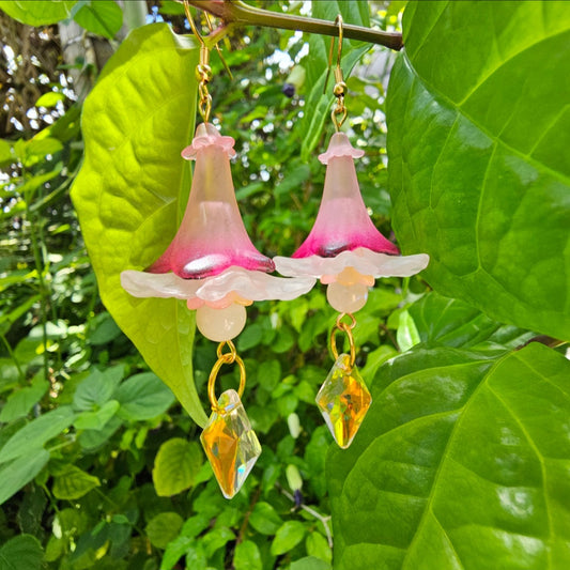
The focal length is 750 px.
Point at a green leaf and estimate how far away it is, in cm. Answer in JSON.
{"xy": [142, 190], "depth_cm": 15.1}
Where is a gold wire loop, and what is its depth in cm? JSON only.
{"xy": [338, 79], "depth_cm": 14.6}
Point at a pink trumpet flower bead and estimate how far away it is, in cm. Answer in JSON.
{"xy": [347, 237], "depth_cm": 13.4}
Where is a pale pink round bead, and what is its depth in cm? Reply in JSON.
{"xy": [220, 322], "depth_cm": 13.3}
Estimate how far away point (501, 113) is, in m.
0.109
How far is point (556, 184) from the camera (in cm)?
10.5
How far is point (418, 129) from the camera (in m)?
0.121
